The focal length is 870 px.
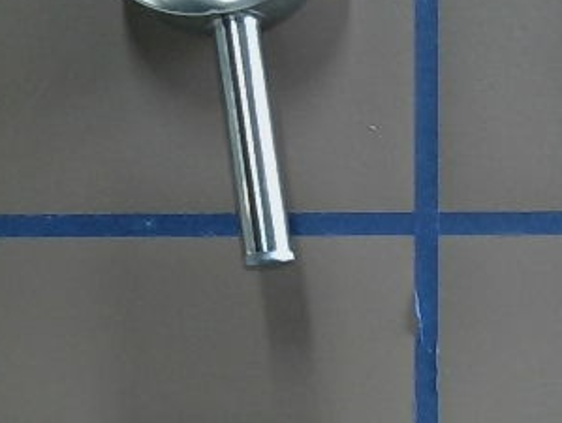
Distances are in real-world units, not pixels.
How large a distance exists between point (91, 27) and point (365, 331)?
0.577 feet

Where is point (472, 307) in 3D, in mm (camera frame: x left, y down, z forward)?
(-80, 40, 356)

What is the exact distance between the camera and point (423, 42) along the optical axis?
0.368 m

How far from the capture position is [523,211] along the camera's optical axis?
0.356 metres

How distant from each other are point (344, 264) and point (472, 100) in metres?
0.088

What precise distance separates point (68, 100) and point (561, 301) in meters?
0.227

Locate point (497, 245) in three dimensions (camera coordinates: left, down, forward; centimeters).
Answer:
(-9.0, 1.4, 35.7)

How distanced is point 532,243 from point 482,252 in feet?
0.071

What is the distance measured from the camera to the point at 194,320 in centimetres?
37.6

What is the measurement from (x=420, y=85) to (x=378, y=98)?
0.018 m

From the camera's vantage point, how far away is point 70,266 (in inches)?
15.20

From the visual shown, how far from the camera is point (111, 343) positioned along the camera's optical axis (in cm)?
38.1

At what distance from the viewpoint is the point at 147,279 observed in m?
0.380

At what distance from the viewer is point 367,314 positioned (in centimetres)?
36.4

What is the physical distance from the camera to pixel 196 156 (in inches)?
14.98

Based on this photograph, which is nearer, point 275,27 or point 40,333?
point 275,27

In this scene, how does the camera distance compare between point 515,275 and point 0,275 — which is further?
point 0,275

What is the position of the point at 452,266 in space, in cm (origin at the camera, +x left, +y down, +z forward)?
(-7.2, 2.3, 35.9)

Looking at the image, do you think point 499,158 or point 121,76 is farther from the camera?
point 121,76

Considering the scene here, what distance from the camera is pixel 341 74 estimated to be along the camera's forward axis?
373 mm

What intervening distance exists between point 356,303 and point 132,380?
10.1 centimetres
